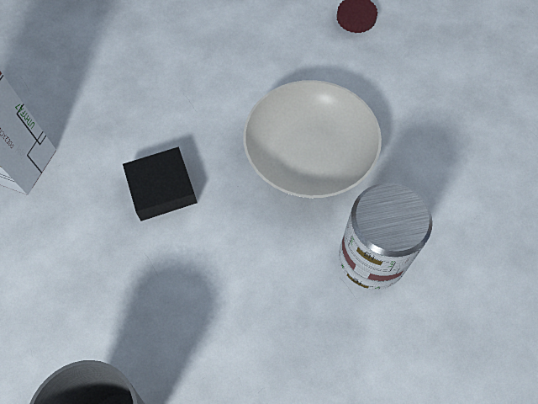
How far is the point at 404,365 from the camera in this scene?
1.759ft

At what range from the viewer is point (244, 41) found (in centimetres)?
71.7

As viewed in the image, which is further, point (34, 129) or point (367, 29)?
point (367, 29)

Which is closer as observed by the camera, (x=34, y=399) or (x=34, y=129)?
(x=34, y=399)

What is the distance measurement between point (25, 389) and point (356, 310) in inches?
13.42

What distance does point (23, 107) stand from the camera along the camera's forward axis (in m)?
0.562

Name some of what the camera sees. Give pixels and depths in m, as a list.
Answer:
- box (159, 183): 0.598 m
- cap (356, 15): 0.719 m

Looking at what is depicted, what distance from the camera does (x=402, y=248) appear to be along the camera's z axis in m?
0.473

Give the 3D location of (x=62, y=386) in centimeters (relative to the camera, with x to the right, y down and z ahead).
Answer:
(-17.3, 15.5, 44.9)

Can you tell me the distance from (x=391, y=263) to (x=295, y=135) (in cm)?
22.5

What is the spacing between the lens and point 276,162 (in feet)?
2.075

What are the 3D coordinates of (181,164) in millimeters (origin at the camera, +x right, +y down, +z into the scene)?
(-99, -42, 608)

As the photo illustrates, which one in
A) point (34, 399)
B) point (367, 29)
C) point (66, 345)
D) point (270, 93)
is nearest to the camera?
point (34, 399)

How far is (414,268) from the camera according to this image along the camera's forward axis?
0.579m

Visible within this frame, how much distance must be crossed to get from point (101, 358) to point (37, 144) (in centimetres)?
25.0

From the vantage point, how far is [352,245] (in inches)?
19.92

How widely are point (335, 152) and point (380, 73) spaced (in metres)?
0.137

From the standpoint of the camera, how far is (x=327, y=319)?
21.92 inches
